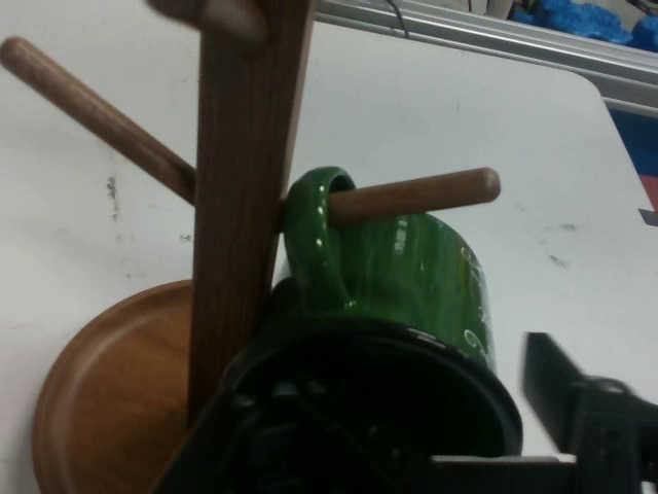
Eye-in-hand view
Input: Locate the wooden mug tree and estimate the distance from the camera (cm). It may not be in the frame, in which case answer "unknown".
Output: <242, 186>, 16.8 cm
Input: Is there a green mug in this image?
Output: Yes.
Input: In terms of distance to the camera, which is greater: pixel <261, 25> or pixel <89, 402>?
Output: pixel <89, 402>
